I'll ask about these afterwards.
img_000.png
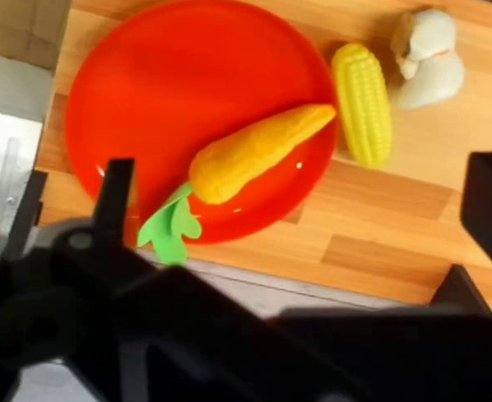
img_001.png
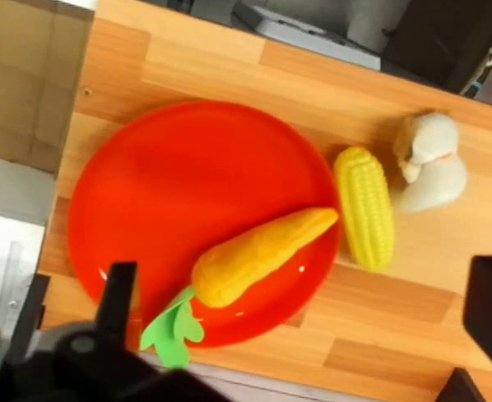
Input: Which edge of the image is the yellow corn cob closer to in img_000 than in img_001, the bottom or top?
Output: top
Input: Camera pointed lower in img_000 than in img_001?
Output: yes
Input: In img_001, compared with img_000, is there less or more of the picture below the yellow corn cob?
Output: less
